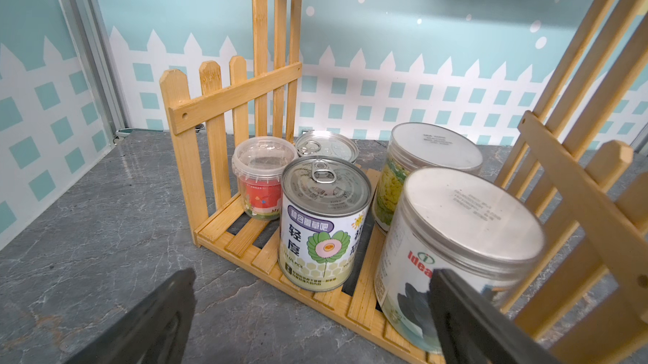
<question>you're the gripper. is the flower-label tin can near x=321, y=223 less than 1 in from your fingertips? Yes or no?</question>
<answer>No.</answer>
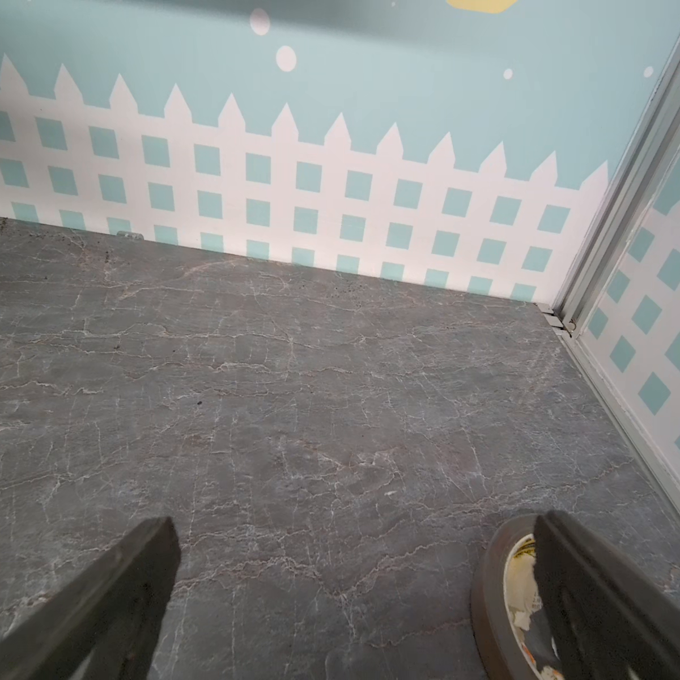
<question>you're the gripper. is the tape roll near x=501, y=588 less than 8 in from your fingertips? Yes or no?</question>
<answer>Yes.</answer>
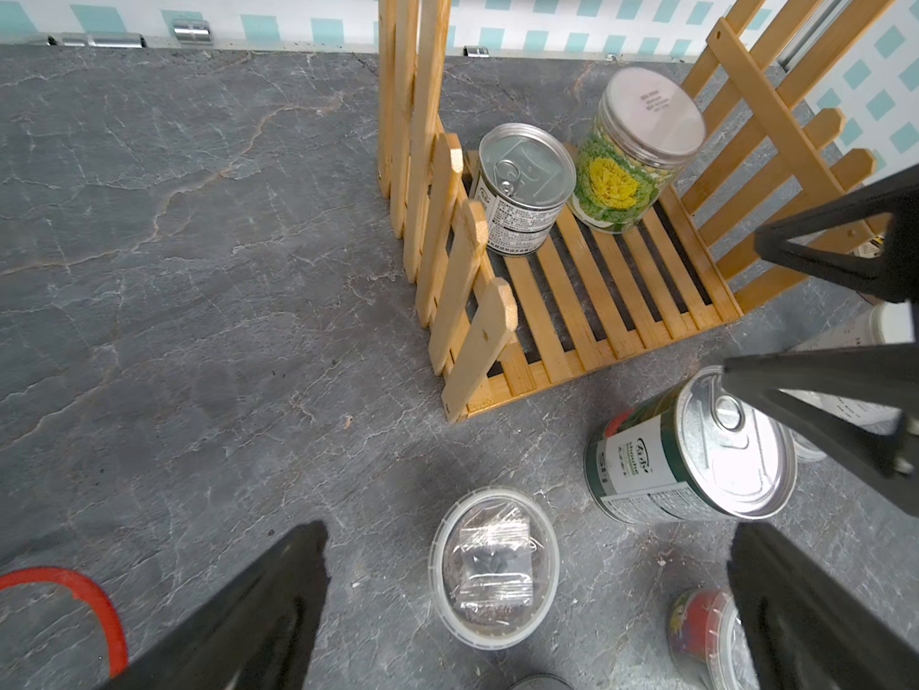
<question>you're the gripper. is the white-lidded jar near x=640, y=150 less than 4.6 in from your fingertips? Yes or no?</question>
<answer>No.</answer>
